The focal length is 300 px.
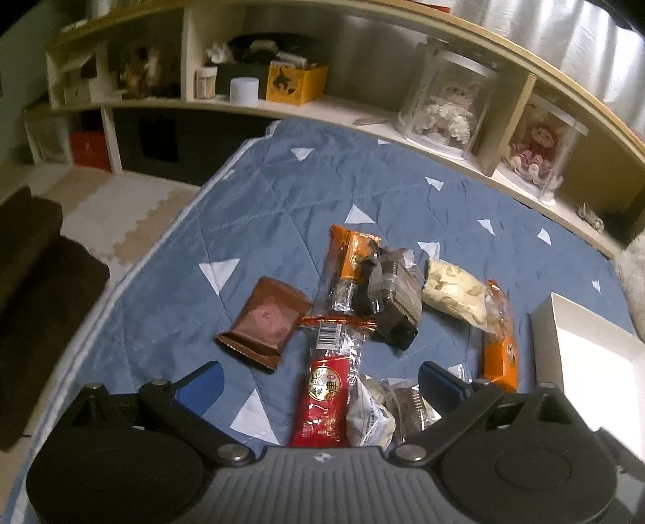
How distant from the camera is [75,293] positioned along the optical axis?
1.270 ft

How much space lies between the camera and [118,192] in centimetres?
71.9

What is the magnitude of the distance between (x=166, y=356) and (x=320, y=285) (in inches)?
6.26

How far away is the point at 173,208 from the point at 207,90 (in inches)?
12.50

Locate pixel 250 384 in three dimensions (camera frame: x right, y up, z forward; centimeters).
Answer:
(-5.7, -7.1, 22.6)

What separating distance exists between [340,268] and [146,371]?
196 mm

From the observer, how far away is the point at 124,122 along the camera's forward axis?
65.7 cm

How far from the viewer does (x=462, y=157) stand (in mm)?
538

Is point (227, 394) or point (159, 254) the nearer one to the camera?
point (227, 394)

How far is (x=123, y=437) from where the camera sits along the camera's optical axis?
5.7 cm

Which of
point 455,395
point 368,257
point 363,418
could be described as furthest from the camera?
point 368,257

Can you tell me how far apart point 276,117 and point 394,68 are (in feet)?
1.232

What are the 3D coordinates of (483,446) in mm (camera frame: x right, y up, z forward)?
(38, -36, 57)

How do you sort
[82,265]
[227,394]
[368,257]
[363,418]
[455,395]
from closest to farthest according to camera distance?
[455,395] → [363,418] → [227,394] → [368,257] → [82,265]

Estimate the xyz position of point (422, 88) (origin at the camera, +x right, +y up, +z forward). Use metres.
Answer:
(0.194, 0.397, 0.458)

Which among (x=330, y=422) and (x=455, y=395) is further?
(x=330, y=422)

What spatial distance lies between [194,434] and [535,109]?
76.3 cm

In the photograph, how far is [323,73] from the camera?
2.021ft

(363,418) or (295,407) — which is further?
(295,407)

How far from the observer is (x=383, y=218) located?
373mm

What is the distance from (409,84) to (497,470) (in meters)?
0.867

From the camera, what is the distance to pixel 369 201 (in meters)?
0.388

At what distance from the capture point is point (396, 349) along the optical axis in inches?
11.11
